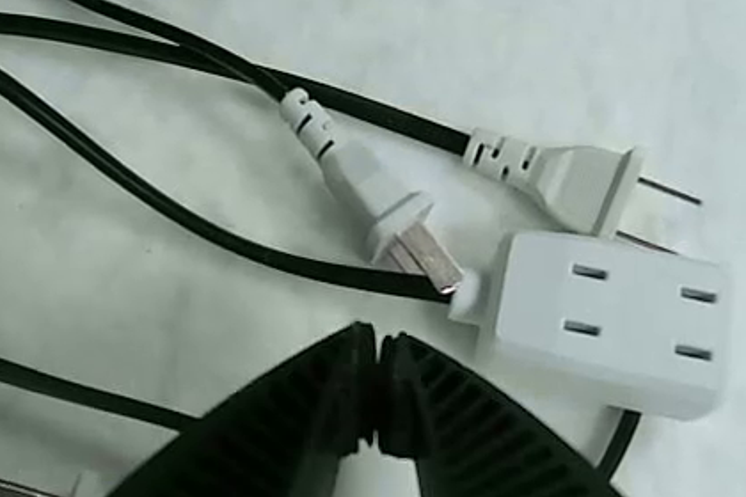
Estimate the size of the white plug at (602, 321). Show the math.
Real size ≈ 5.4 cm
Edge pixels: (459, 291), (725, 347)
Apparent size = sqrt((725 - 459)^2 + (347 - 291)^2) = 272 px
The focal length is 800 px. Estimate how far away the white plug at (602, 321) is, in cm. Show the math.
Depth = focal length * real size / apparent size = 800 * 5.4 / 272 = 15.9 cm
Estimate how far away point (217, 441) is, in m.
0.102
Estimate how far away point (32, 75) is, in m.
0.180
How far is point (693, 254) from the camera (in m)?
0.190
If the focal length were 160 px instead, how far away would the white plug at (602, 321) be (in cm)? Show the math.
Depth = focal length * real size / apparent size = 160 * 5.4 / 272 = 3.2 cm
